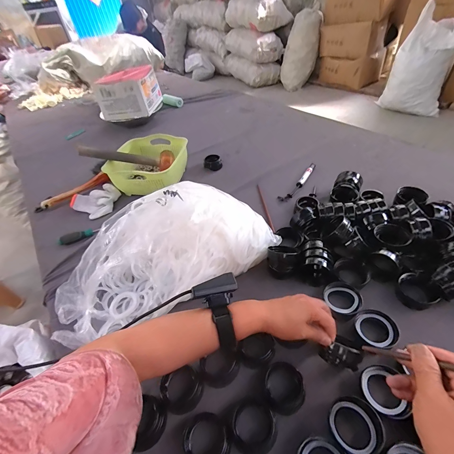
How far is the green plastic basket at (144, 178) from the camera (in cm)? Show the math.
Opposite edges: (101, 171), (187, 152)
Actual span ≈ 29.9 cm
Span in the image = √((187 − 101)² + (171 − 152)²) = 88 px
Focal length ≈ 260 px
Distance from the camera = focal length × actual span ÷ span in the image = 260 × 29.9 ÷ 88 = 88.3 cm
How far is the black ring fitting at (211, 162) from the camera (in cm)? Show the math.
Opposite edges: (203, 163), (222, 163)
Actual span ≈ 6.9 cm
Span in the image = 222 − 203 = 19 px
Distance from the camera = focal length × actual span ÷ span in the image = 260 × 6.9 ÷ 19 = 94.4 cm
